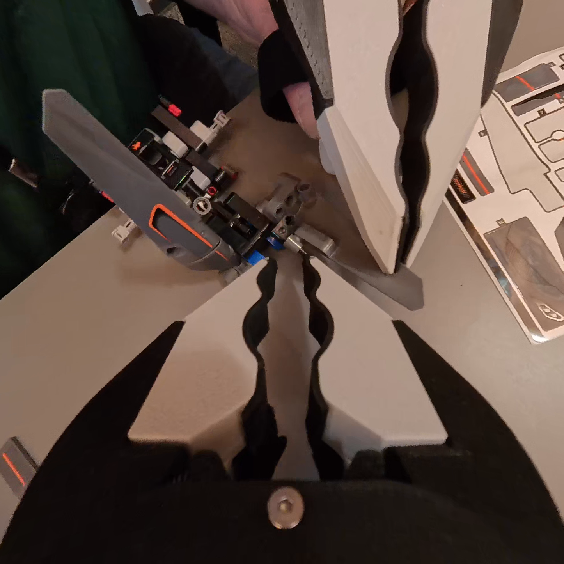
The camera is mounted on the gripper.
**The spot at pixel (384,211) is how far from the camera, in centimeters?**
about 11.3 centimeters

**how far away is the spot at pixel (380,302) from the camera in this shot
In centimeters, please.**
about 16.8 centimeters

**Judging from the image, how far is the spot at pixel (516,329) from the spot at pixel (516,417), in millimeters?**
about 41 millimeters

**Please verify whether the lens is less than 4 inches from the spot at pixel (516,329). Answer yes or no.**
no

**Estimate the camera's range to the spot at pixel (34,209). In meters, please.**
about 0.217 meters

